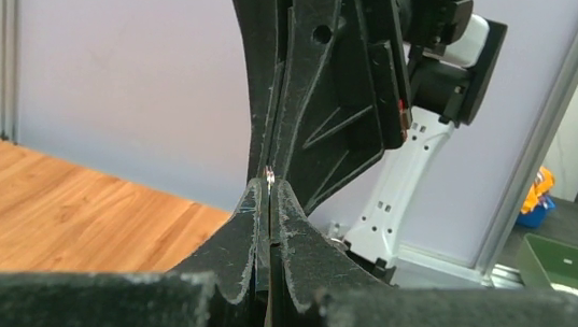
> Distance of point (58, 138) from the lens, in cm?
98.7 centimeters
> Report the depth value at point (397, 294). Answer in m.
0.034 meters
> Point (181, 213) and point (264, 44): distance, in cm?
69.7 centimeters
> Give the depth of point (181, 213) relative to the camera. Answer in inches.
33.4 inches
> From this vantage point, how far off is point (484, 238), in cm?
88.9 centimeters
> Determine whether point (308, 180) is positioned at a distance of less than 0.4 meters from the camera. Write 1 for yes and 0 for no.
1
